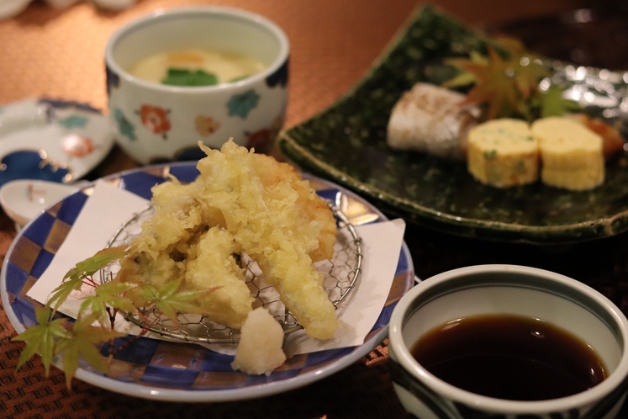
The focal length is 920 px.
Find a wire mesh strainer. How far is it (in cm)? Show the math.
Position in the image: (255, 282)
Edges: (121, 312), (361, 269)
Size in the image = sqrt((361 - 121)**2 + (312 - 269)**2) = 244 px
Physical size ~ 10.6 cm
Depth = focal length * physical size / size in the image = 920 * 10.6 / 244 = 40.0 cm
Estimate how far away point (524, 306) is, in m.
0.361
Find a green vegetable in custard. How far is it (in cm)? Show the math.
Position in the image: (189, 77)
Edges: (161, 80), (217, 79)
Size in the image = sqrt((217 - 161)**2 + (80 - 79)**2) = 56 px
Physical size ~ 3.0 cm
Depth = focal length * physical size / size in the image = 920 * 3.0 / 56 = 49.3 cm
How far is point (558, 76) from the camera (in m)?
0.573
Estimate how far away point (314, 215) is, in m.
0.398
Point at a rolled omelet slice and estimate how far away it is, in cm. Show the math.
Position in the image: (503, 153)
Edges: (468, 137), (538, 169)
Size in the image = sqrt((538 - 468)**2 + (169 - 137)**2) = 77 px
Physical size ~ 4.2 cm
Depth = focal length * physical size / size in the image = 920 * 4.2 / 77 = 50.2 cm
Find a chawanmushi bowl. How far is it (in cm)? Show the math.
Position in the image: (196, 107)
Edges: (108, 102), (287, 66)
Size in the image = sqrt((287 - 108)**2 + (102 - 66)**2) = 183 px
Physical size ~ 9.4 cm
Depth = focal length * physical size / size in the image = 920 * 9.4 / 183 = 47.3 cm
